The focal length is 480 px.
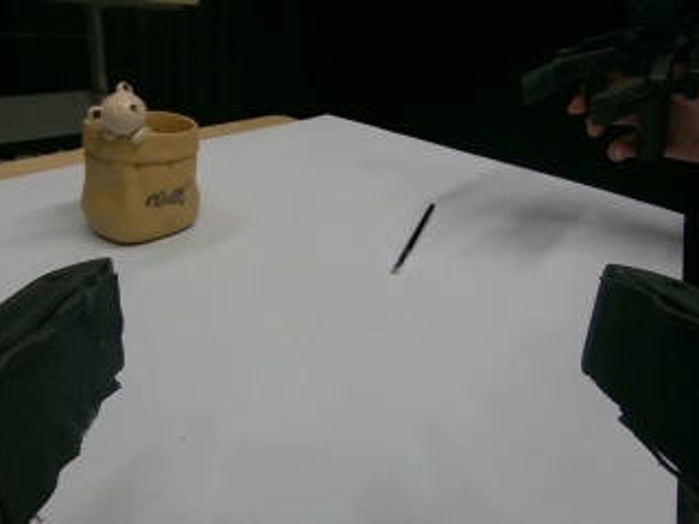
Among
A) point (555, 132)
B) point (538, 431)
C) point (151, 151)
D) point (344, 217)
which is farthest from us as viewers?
point (555, 132)

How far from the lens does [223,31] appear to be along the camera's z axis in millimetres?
2451

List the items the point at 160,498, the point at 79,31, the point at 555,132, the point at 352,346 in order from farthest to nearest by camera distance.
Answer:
the point at 79,31 > the point at 555,132 > the point at 352,346 > the point at 160,498

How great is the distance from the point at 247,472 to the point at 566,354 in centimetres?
20.7

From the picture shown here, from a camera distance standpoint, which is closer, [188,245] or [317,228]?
[188,245]

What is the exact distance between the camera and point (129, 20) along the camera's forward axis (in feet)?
6.686

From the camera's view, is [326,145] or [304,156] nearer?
[304,156]

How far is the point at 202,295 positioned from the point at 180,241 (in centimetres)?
7.2

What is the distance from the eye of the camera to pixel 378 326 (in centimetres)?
29.1

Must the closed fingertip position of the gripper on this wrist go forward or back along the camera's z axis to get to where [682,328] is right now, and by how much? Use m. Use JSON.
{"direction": "back", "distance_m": 0.040}

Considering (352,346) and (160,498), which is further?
(352,346)

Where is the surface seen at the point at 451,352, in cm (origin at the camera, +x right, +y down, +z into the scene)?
(5.8, 5.2, 28.0)

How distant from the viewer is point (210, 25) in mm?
2372

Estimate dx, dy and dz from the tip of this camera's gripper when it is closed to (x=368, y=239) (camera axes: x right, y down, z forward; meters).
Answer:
(0.015, -0.026, 0.282)

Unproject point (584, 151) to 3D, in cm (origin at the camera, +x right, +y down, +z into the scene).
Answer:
(56.0, -26.5, 118.9)

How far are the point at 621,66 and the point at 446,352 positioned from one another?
31.4 cm

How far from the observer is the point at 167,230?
0.336m

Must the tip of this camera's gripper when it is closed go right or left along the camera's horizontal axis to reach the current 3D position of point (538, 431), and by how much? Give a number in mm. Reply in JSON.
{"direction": "right", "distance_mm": 91}

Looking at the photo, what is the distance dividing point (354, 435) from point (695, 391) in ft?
0.532

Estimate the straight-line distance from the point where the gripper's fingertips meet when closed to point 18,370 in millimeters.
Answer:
71

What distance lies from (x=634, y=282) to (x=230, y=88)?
113.01 inches

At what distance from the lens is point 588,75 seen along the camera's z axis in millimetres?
436

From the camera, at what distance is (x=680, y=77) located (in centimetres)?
37.3

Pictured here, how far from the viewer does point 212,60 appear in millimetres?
2484

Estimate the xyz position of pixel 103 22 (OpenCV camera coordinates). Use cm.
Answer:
(-106.1, -103.4, 194.9)

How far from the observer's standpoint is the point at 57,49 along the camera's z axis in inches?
65.80

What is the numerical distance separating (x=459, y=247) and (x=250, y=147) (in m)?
0.294
